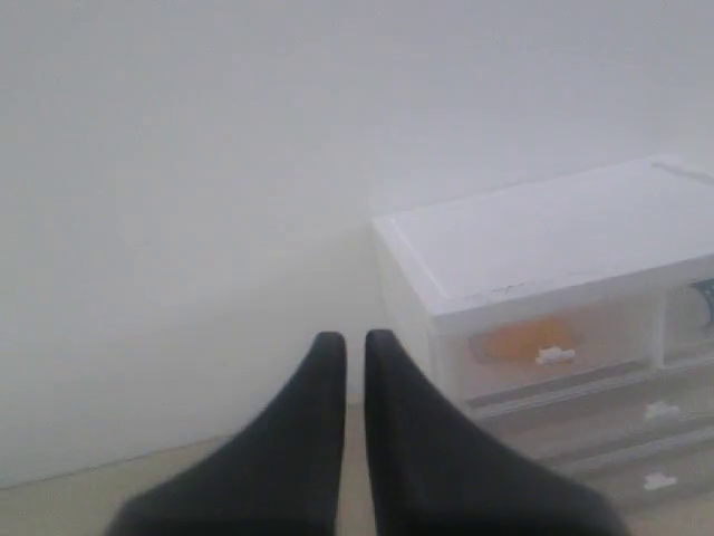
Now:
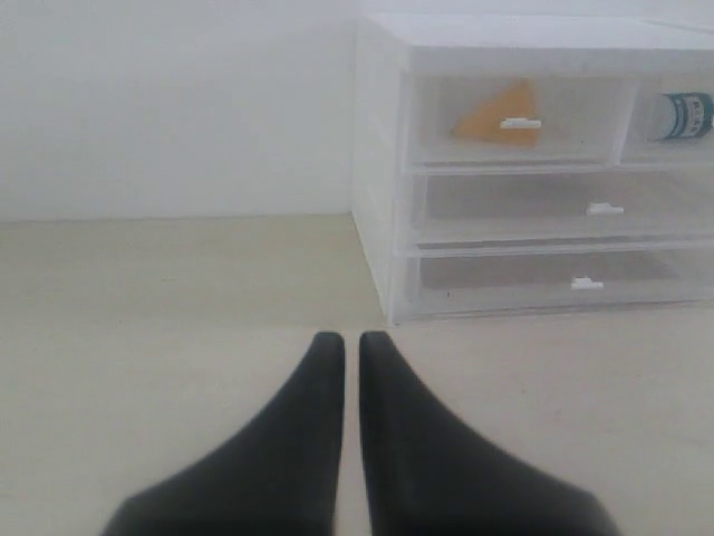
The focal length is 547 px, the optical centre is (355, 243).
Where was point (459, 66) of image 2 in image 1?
[481, 322]
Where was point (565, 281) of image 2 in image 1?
[638, 483]
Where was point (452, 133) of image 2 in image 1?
[488, 370]
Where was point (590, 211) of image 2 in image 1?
[646, 416]
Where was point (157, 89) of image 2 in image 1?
[198, 326]
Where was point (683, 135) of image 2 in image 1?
out of view
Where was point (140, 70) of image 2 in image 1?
[179, 314]
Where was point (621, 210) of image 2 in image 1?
[677, 409]
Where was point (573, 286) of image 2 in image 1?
[647, 488]
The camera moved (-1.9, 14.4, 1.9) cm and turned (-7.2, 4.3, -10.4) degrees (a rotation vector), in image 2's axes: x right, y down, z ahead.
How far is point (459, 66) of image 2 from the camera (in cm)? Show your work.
Match in image 1: (481, 322)
Lens distortion: small
Without the rotation = (481, 322) rotated by (7.2, -4.3, 10.4) degrees = (428, 270)
Disparity in y = 270 − 66 = 204 px
Pixels from centre = 270 − 243 = 27 px
Depth = (focal length × move down − pixels from centre × move ahead) ÷ disparity = (547 × 14.4 − 27 × 1.9) ÷ 204 = (7876.8 − 51.3) ÷ 204 = 7825.5 ÷ 204 = 38.4 cm
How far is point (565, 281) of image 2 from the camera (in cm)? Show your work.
Match in image 1: (638, 483)
Lens distortion: small
Without the rotation = (638, 483) rotated by (7.2, -4.3, 10.4) degrees = (538, 438)
Disparity in y = 438 − 281 = 157 px
Pixels from centre = 438 − 243 = 195 px
Depth = (focal length × move down − pixels from centre × move ahead) ÷ disparity = (547 × 14.4 − 195 × 1.9) ÷ 157 = (7876.8 − 370.5) ÷ 157 = 7506.3 ÷ 157 = 47.8 cm
